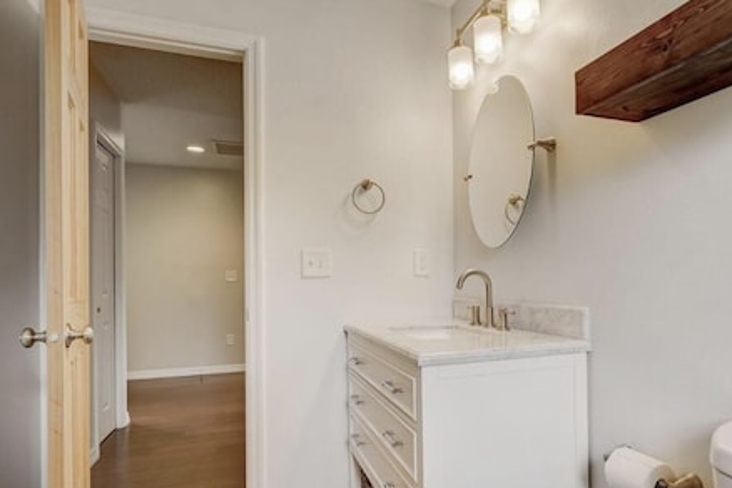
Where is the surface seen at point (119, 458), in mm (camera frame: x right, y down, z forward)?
(-1476, 1315, 2757)

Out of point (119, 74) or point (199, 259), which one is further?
point (199, 259)

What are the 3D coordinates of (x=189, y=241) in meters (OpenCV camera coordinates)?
(-1.94, 0.00, 5.20)

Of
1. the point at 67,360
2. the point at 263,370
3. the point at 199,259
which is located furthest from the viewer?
the point at 199,259

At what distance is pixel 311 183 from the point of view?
2024mm

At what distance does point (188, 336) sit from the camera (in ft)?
16.9

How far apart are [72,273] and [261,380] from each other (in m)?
0.80

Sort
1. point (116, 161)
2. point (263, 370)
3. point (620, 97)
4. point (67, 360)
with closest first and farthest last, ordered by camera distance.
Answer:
1. point (620, 97)
2. point (67, 360)
3. point (263, 370)
4. point (116, 161)

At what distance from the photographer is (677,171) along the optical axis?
1004 millimetres

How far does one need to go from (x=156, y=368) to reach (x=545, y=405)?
4804 mm

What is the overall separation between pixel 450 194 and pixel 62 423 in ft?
5.65

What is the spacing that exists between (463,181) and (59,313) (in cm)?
161

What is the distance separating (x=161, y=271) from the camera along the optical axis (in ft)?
16.7

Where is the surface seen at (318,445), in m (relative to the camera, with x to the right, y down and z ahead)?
(-0.20, 0.91, 1.94)

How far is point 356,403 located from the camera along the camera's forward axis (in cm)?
182

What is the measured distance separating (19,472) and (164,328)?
12.0 ft

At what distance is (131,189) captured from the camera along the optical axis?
16.7 feet

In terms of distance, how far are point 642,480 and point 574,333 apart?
0.47 metres

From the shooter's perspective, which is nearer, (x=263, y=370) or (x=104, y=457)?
(x=263, y=370)

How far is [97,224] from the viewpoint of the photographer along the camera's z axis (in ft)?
9.62

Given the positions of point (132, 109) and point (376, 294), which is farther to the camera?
point (132, 109)

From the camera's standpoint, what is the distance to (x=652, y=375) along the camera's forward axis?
104 cm

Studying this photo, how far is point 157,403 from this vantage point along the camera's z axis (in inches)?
156
